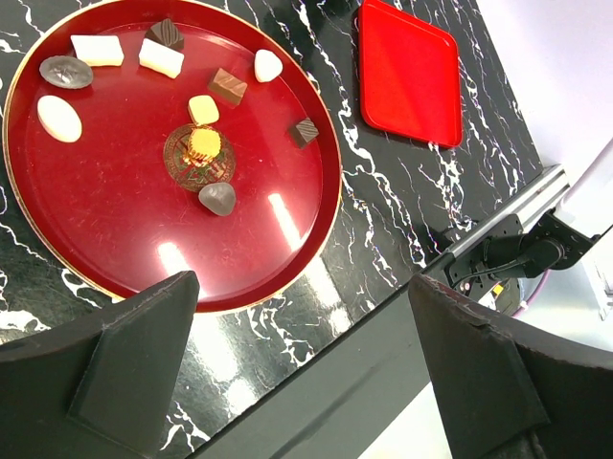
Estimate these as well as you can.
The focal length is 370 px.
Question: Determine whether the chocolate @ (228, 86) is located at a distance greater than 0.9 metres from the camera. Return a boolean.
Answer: false

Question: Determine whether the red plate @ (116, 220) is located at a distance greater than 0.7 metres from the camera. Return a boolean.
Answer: false

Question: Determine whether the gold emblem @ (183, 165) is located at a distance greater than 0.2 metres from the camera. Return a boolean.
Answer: true

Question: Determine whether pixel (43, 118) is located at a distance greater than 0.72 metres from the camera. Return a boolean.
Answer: false

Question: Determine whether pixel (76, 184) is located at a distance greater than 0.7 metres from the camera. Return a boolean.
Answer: false

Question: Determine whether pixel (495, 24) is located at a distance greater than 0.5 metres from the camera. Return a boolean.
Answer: true

